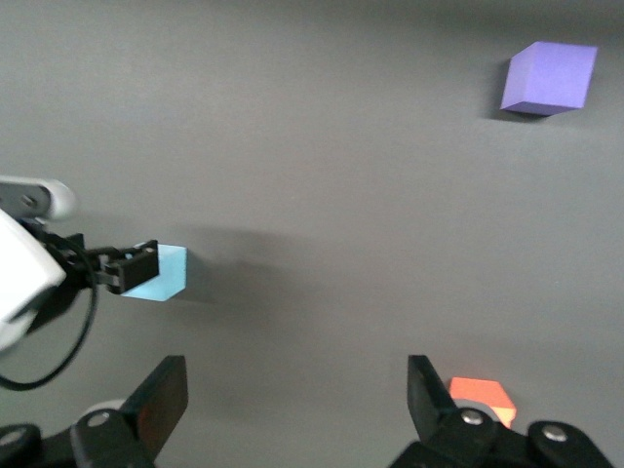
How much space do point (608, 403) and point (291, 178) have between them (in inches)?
20.43

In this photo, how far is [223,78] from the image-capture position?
1.555 ft

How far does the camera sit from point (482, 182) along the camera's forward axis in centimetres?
46.7

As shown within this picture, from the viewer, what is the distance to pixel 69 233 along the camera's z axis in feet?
1.74

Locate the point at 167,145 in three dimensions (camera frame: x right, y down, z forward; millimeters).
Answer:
(-194, -118, 496)

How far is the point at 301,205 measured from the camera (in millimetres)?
493

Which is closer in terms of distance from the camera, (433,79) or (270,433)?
(433,79)

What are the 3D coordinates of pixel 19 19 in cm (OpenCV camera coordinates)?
(-38.0, -27.8, 48.5)

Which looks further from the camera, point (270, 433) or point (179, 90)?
point (270, 433)

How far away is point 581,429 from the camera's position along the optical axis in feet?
1.68

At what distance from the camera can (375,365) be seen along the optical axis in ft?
1.71

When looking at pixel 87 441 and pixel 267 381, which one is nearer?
pixel 87 441

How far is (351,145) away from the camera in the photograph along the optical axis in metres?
0.47

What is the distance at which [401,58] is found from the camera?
0.45 metres

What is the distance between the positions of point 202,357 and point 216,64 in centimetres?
40.1

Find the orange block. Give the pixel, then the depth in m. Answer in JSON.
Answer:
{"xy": [483, 396], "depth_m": 0.477}

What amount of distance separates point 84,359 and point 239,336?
0.25 m

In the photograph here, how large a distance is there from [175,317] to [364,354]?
0.27 m
